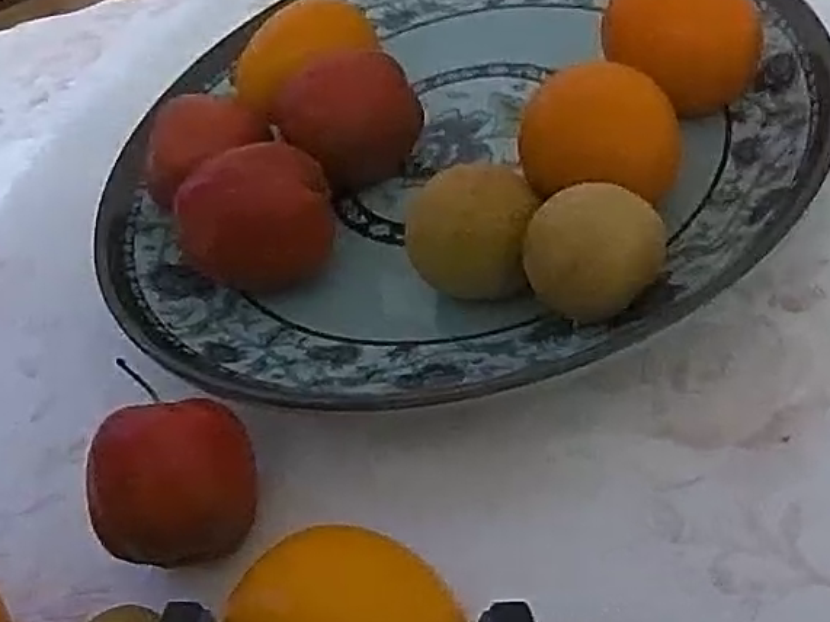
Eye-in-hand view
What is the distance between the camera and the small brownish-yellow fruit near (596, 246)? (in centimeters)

Approximately 14.2cm

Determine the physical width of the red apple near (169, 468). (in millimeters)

Approximately 31mm

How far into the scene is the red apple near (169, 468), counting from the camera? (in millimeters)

Approximately 145mm

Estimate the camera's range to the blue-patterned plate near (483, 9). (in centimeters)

Approximately 23.7cm

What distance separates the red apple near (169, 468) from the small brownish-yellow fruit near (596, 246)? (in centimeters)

Approximately 7.9cm

